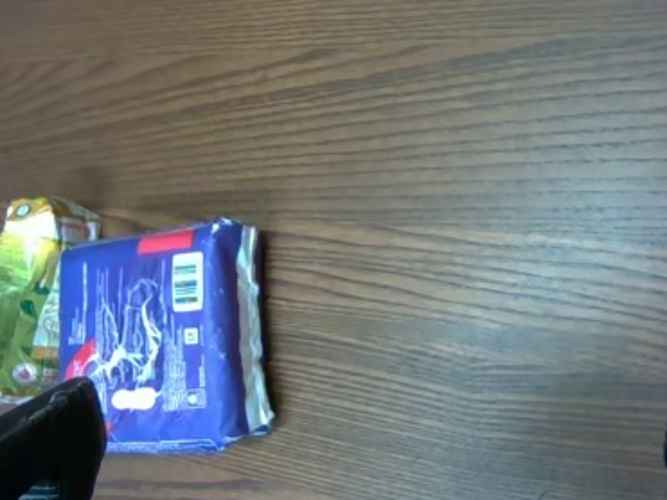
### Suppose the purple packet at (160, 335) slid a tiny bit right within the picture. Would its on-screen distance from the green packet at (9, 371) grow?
Yes.

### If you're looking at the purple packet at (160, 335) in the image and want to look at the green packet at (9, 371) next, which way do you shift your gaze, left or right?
Left.

